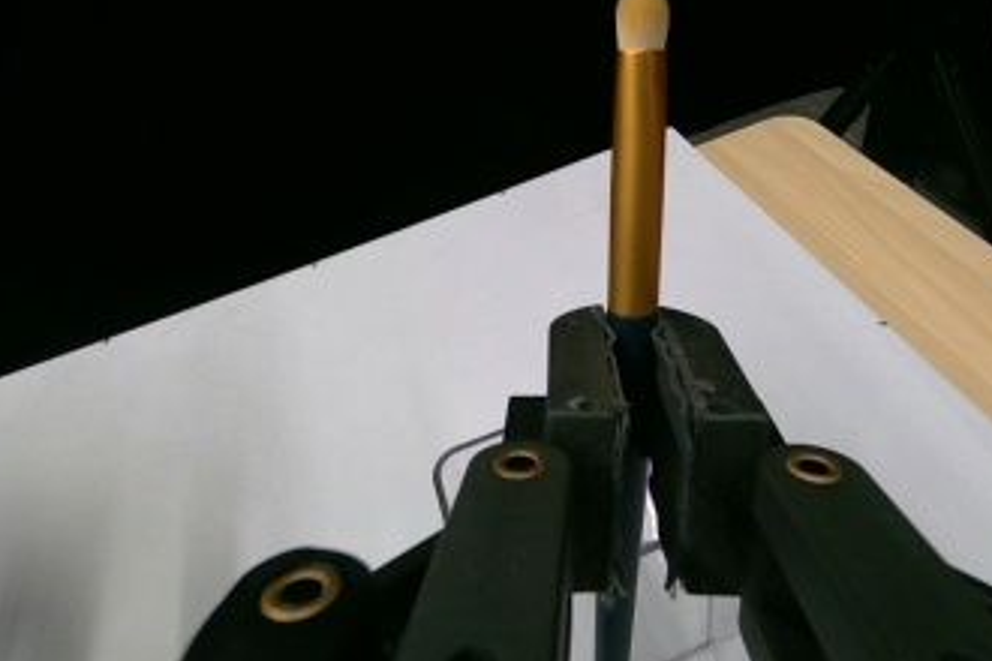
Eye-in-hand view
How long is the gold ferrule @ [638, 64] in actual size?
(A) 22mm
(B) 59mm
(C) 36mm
C
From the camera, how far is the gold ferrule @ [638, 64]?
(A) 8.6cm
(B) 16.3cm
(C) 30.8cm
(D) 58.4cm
A
